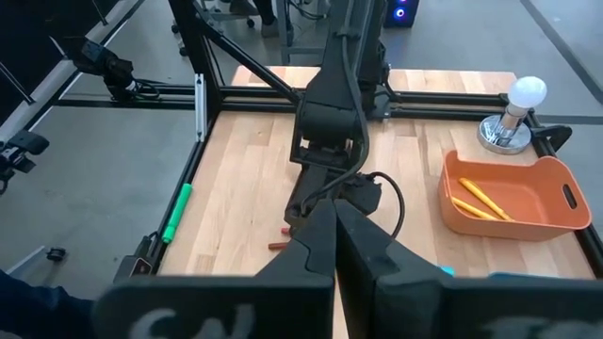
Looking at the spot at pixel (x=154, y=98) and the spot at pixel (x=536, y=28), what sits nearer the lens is the spot at pixel (x=154, y=98).
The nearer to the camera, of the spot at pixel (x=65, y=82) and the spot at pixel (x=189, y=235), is the spot at pixel (x=189, y=235).
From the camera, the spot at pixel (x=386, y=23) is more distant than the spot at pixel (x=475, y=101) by 1.74 meters.
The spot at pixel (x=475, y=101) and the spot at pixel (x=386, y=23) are 2.04 meters apart.
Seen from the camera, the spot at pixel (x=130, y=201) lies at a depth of 1.57 meters.
